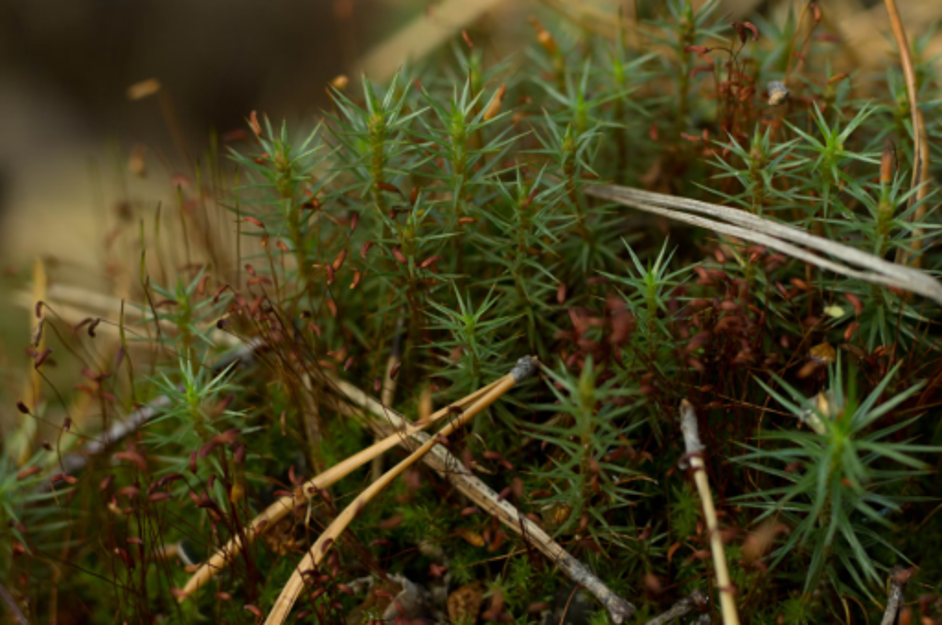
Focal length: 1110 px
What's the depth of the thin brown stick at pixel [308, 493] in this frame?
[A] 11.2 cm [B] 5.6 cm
A

